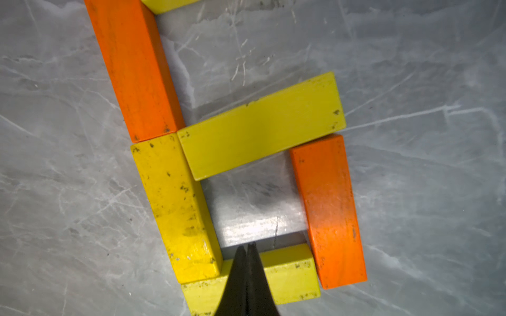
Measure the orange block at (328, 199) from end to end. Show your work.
True size ≈ 9.0 cm
Opposite edges: (315, 140), (347, 284)
Apparent size = √((347 - 315)² + (284 - 140)²) = 148 px
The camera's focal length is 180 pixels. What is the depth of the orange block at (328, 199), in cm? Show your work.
Distance from the camera = focal length · true size / apparent size = 180 · 9.0 / 148 = 10.9 cm
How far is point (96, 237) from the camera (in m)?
0.133
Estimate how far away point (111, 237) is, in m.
0.132
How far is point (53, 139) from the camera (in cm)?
12.1
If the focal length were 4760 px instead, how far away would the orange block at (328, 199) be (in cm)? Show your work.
Distance from the camera = focal length · true size / apparent size = 4760 · 9.0 / 148 = 289.5 cm
